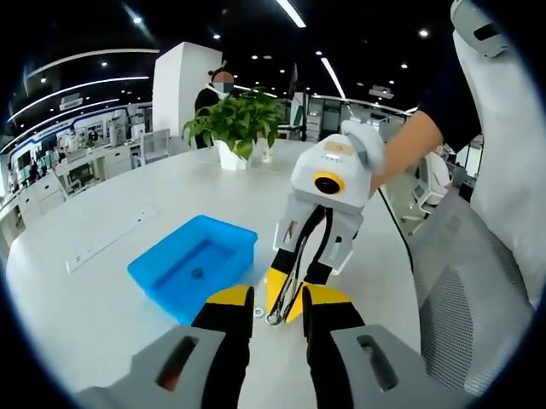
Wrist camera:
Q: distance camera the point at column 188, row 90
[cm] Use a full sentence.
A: Along the camera's viewing axis, the point at column 188, row 90 is 237.2 cm out.
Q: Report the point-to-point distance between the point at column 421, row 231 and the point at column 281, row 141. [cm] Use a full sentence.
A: Going straight from the point at column 421, row 231 to the point at column 281, row 141 covers 155.0 cm.
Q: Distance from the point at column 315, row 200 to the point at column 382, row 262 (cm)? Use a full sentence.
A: The point at column 382, row 262 and the point at column 315, row 200 are 21.8 cm apart.
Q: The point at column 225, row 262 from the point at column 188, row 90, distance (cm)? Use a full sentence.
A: The direct distance between the point at column 225, row 262 and the point at column 188, row 90 works out to 328.2 cm.
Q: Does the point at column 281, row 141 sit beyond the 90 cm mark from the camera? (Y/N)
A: Y
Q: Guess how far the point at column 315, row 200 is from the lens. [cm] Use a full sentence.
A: Relative to the camera, the point at column 315, row 200 sits at a depth of 17.5 cm.
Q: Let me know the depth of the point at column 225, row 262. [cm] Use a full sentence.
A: The distance between the lens and the point at column 225, row 262 is 27.2 cm.
